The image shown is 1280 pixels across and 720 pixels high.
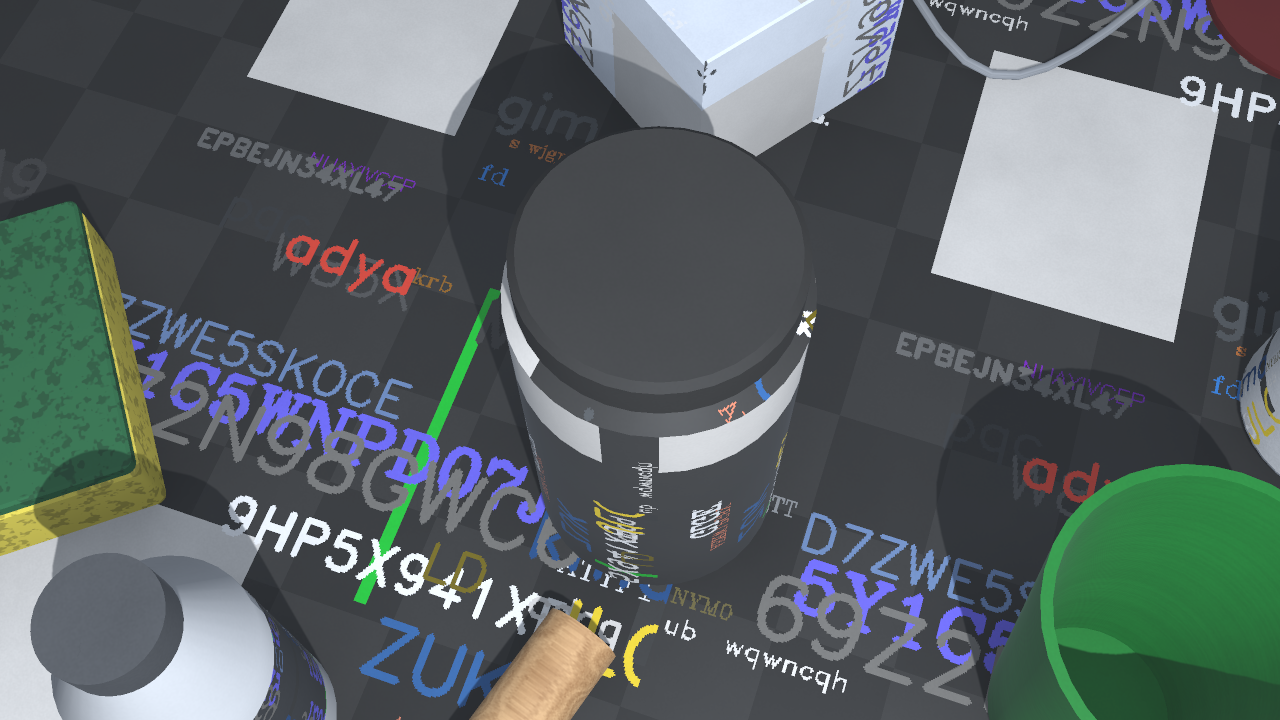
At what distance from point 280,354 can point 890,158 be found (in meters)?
0.233

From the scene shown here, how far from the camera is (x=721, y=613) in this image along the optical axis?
1.417 ft

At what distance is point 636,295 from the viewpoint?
0.307 m

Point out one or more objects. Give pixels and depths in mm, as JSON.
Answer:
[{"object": "jar", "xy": [658, 345], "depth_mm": 302}]

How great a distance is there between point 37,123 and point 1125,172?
0.410 metres

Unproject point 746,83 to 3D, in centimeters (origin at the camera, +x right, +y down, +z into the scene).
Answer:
(3.6, -9.3, 45.5)

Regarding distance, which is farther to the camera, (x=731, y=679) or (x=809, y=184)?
(x=809, y=184)

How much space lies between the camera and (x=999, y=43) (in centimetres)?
52.6

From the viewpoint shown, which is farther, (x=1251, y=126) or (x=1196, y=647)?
(x=1251, y=126)

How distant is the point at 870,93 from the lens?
51.6 cm

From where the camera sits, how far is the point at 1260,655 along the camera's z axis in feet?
1.195

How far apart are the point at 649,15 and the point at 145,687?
0.847 ft

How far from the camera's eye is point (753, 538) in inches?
17.41

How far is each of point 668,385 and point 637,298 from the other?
0.88 inches

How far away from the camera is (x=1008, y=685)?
375mm

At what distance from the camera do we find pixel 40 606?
303 millimetres

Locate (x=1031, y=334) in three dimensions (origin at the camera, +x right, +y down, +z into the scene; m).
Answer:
(0.137, -0.009, 0.473)
